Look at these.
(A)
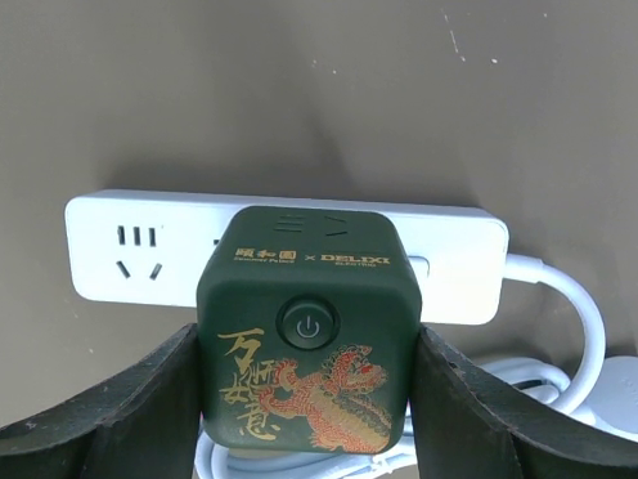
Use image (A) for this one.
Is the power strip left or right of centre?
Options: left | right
left
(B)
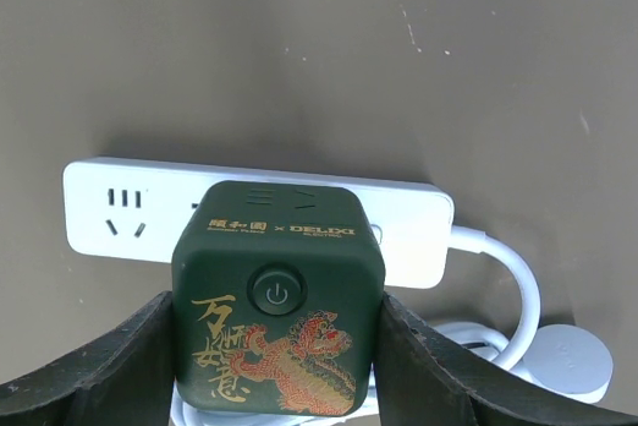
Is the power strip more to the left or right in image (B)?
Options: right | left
left
